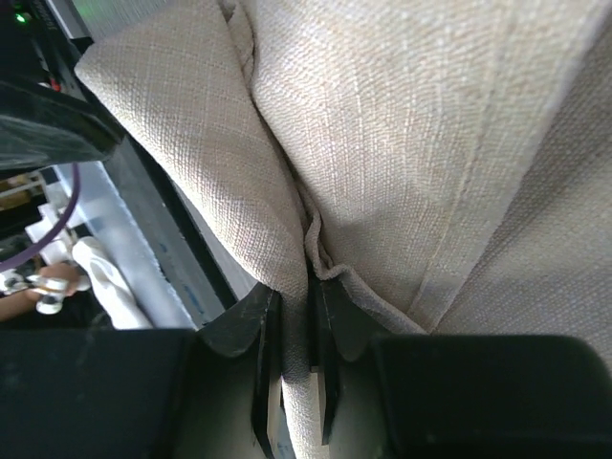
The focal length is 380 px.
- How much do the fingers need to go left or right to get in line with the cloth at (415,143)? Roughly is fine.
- right: 3 cm
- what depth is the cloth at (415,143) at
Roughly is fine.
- ~9 cm
